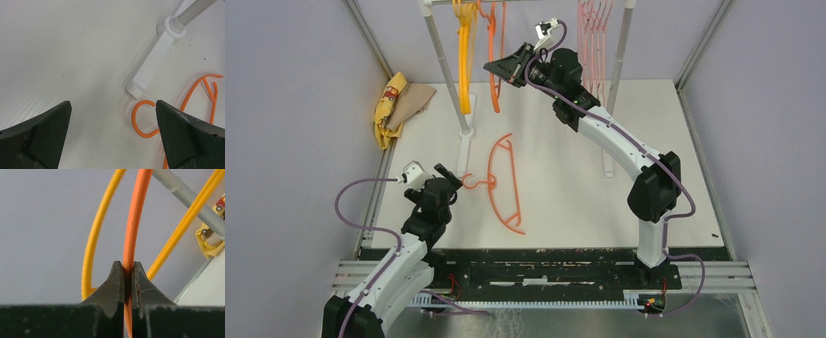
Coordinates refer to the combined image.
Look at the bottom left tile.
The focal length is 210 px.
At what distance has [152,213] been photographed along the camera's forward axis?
657mm

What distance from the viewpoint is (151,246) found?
700 mm

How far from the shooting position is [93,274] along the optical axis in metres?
0.701

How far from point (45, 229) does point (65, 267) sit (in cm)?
13.1

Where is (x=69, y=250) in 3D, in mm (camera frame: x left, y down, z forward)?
(126, -9, 656)

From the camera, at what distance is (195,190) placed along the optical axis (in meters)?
0.648

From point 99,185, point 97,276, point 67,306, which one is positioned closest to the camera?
point 67,306

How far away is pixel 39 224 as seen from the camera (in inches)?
24.11

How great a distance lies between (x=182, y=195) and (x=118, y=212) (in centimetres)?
37.2

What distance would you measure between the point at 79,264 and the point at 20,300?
0.694 ft

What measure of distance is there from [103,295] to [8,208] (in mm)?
582

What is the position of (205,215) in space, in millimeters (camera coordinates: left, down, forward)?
(-135, -54, 293)

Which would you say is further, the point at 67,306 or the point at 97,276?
the point at 97,276

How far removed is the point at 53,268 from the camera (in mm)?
667

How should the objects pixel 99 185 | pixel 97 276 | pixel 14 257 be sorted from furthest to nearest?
1. pixel 97 276
2. pixel 14 257
3. pixel 99 185

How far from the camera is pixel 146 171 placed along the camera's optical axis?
106mm

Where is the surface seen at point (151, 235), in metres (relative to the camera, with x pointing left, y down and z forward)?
(-0.129, -0.059, 0.685)

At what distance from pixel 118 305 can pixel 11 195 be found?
0.587 meters

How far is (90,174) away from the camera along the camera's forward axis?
58.3 centimetres

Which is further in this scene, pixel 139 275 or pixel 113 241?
pixel 113 241

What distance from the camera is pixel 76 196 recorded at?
600 millimetres

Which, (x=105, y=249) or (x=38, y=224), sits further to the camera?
(x=105, y=249)

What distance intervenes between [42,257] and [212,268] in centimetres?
51.6
